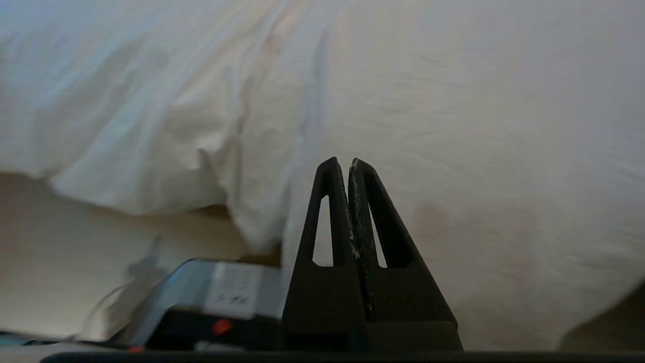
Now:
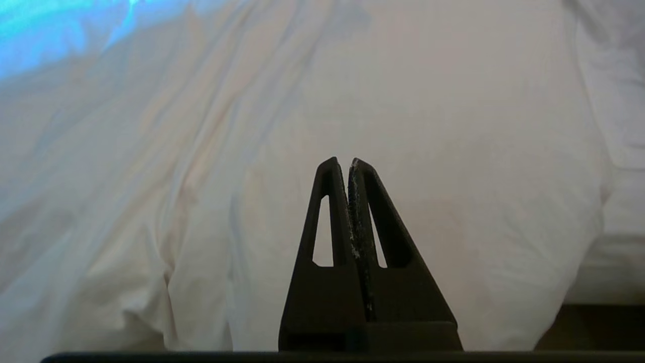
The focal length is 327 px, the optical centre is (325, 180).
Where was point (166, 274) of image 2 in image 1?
[241, 120]
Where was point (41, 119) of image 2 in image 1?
out of view
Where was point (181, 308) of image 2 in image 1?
[248, 162]
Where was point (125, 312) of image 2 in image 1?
[199, 155]
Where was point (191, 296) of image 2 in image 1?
[260, 148]
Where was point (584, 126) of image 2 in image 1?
out of view
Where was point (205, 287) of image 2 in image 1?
[275, 140]
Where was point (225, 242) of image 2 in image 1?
[303, 95]
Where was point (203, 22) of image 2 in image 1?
out of view
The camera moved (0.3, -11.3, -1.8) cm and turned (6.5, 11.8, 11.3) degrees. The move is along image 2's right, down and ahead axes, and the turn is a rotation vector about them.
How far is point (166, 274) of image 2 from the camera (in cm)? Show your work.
In image 1: (241, 120)
Lens distortion: small
Without the rotation = (241, 120) rotated by (-6.5, -11.8, -11.3) degrees = (158, 180)
Parallax in y = 180 − 274 = -94 px
Pixels from centre = 180 − 180 = 0 px
Depth = (focal length × move down − pixels from centre × move ahead) / parallax = (327 × (-11.3) − 0 × (-1.8)) / (-94) = (-3695.1 − 0) / (-94) = -3695.1 / (-94) = 39.3 cm
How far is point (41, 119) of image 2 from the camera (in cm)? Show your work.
In image 1: out of view, so can't triangulate
Estimated depth ≈ 50.1 cm
